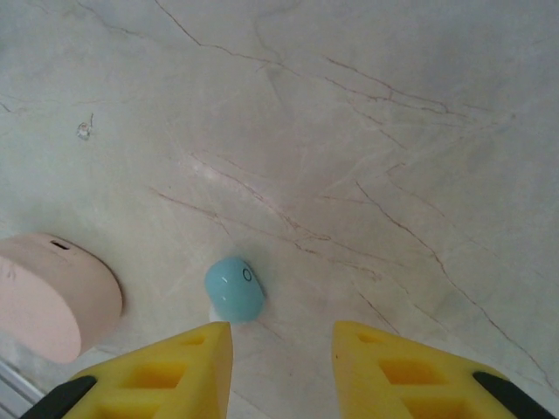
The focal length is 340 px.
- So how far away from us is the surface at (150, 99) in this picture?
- 10.6cm
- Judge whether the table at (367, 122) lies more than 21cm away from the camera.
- no
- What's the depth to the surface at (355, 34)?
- 8.0cm
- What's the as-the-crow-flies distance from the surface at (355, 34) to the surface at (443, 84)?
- 2.3cm
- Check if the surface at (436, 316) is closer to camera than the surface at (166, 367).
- no
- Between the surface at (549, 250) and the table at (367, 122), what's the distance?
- 5.2cm
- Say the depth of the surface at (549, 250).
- 8.0cm
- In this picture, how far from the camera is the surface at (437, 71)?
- 7.6cm
